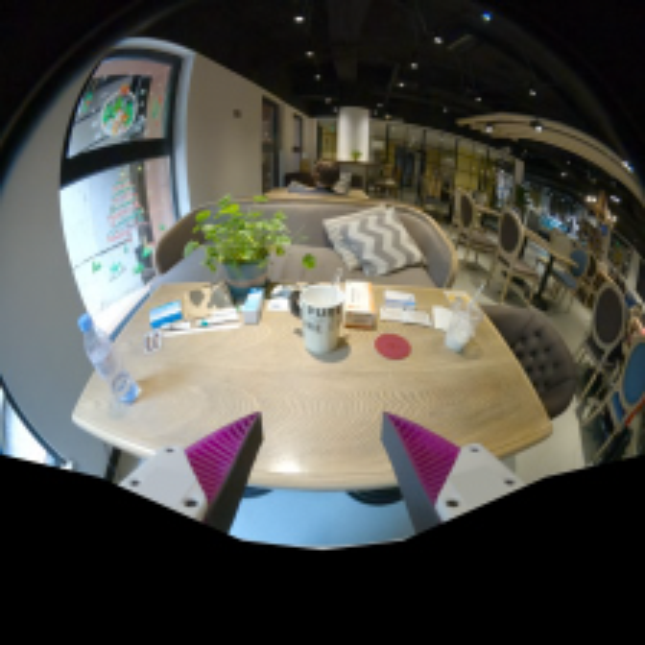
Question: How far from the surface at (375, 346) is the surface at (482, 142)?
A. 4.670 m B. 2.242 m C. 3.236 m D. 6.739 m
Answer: D

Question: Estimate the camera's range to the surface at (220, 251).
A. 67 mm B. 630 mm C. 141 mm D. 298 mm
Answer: B

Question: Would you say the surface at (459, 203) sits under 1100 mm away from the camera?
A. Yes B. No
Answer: B

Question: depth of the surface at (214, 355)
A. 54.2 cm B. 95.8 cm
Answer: A

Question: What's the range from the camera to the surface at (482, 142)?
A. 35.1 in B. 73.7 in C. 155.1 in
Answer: C

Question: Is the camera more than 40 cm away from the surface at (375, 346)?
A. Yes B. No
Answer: A

